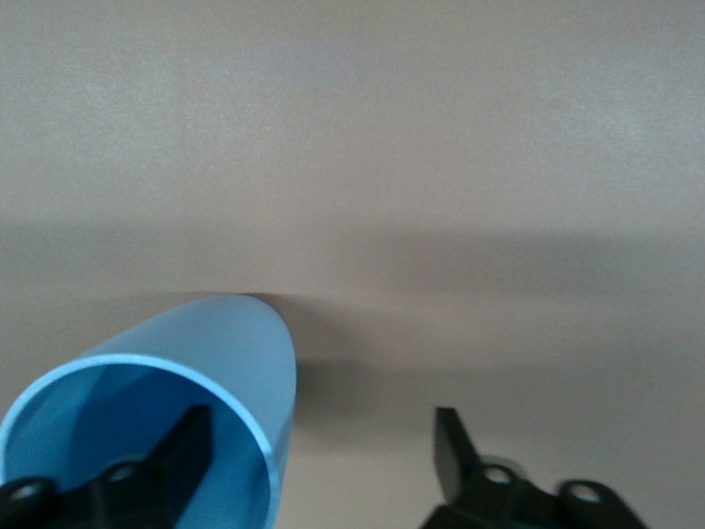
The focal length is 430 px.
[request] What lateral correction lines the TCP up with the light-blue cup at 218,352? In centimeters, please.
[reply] About 3.1 centimeters left, I think.
